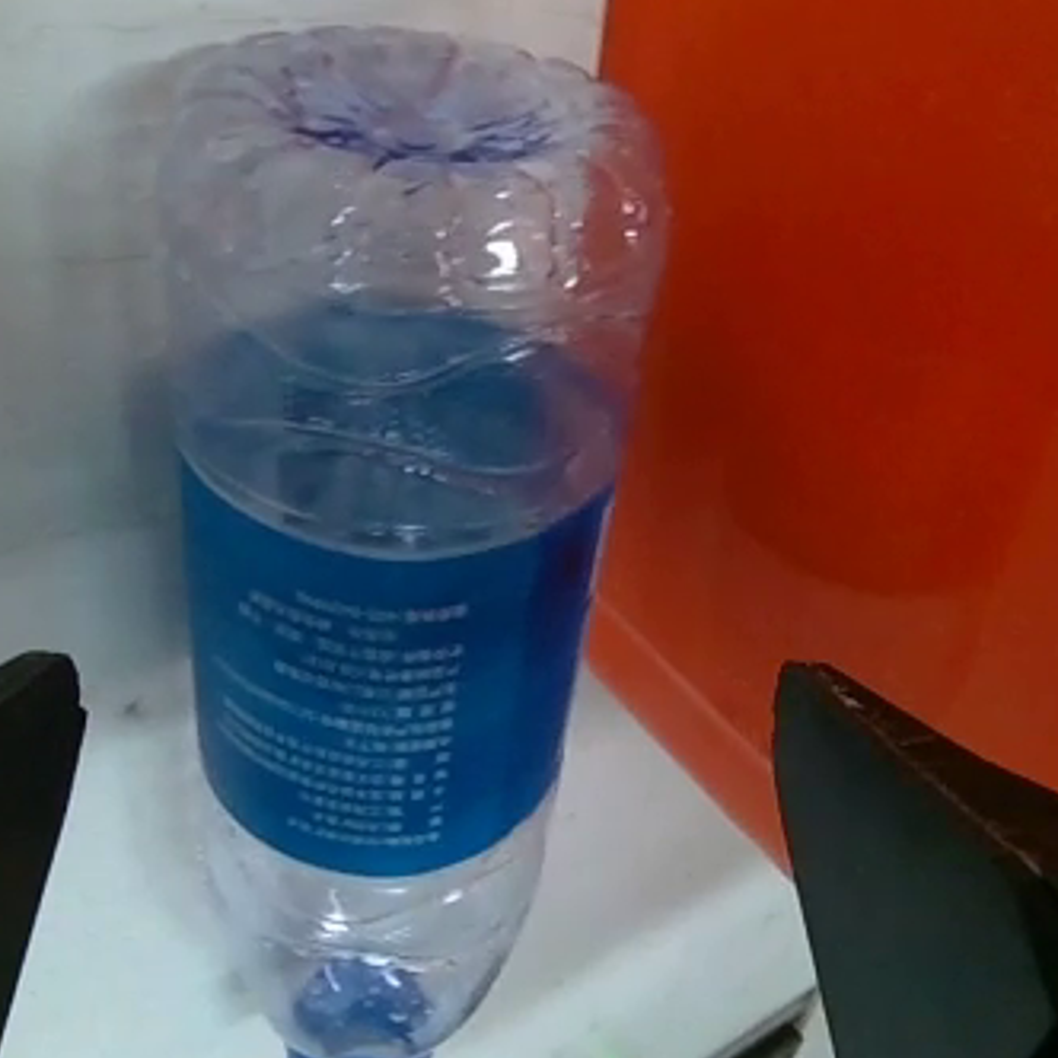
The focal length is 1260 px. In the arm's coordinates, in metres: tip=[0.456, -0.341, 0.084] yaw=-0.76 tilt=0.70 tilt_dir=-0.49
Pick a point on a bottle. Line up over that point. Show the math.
Bottle: at (412, 221)
Spot straight below the gripper: (399, 666)
Gap right in the picture ≈ 0.012 m
Gap up in the picture ≈ 0.050 m
Picture right, in the arm's axes = (cos(yaw), sin(yaw)) = (cos(-0.76), sin(-0.76)) = (0.725, -0.689)
Picture up, in the arm's axes = (-sin(yaw), cos(yaw)) = (0.689, 0.725)
Move = gap right · picture right + gap up · picture up = 0.012 · (0.725, -0.689) + 0.050 · (0.689, 0.725) = (0.043, 0.028) m
Target = tip + move = (0.456, -0.341) + (0.043, 0.028) = (0.499, -0.313) m
Length of the move = √(0.043² + 0.028²) = 0.051 m
Already lined up (within 0.02 m)? 0.051 ≥ 0.02, so no
